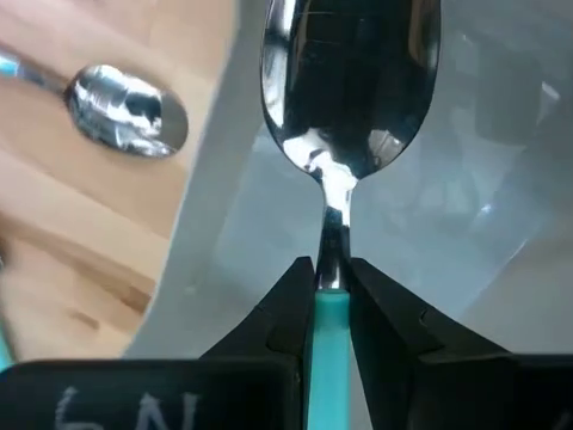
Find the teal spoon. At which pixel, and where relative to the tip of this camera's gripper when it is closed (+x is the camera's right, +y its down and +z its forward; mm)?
(346,83), offset (0, -48, -20)

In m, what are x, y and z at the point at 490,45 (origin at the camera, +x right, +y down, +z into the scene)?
(0.071, -0.059, 0.132)

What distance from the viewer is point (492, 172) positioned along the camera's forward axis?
15.0cm

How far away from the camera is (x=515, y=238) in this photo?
159 millimetres

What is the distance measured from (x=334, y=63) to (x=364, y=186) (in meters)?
0.086

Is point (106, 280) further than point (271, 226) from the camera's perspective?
Yes

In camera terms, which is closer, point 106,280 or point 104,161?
point 104,161

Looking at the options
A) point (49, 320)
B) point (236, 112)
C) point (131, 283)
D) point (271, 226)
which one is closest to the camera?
point (236, 112)

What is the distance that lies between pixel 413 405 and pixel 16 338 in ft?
1.009

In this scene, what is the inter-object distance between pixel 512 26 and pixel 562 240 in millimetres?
88

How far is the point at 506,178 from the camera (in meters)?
0.150

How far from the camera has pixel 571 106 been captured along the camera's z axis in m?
0.133

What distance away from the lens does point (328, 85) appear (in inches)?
3.53

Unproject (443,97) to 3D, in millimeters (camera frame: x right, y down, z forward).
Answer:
(59, -44, 143)

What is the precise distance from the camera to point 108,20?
0.161 meters

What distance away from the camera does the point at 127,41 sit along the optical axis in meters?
0.163

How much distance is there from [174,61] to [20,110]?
0.088m

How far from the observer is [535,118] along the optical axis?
138 millimetres
